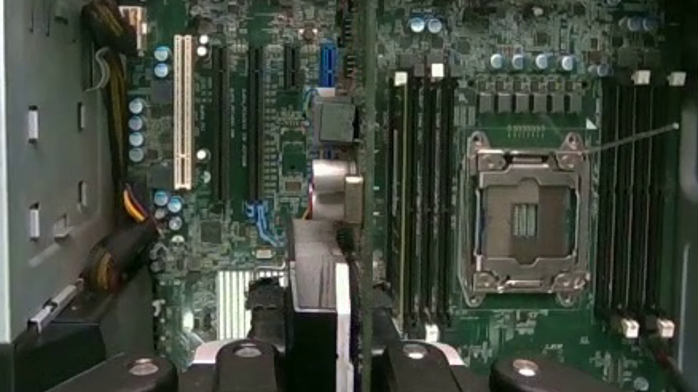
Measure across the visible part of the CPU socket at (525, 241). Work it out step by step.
True size ≈ 8.4 cm
Opposite edges: (525, 148), (525, 292)
Size in the image = 292 − 148 = 144 px
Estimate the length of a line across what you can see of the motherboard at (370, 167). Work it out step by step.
True size ≈ 31.6 cm
Opposite edges: (129, 167), (673, 167)
Size in the image = 673 − 129 = 544 px
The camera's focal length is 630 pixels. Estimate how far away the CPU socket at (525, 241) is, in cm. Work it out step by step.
Distance from the camera = focal length × true size / size in the image = 630 × 8.4 / 144 = 36.8 cm
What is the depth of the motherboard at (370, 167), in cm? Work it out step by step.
Distance from the camera = focal length × true size / size in the image = 630 × 31.6 / 544 = 36.6 cm
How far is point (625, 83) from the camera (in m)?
0.347
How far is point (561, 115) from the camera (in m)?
0.362
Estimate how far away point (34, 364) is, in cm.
22.8
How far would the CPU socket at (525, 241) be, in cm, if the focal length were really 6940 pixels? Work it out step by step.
Distance from the camera = focal length × true size / size in the image = 6940 × 8.4 / 144 = 404.8 cm
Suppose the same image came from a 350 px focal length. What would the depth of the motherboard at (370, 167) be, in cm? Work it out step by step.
Distance from the camera = focal length × true size / size in the image = 350 × 31.6 / 544 = 20.3 cm
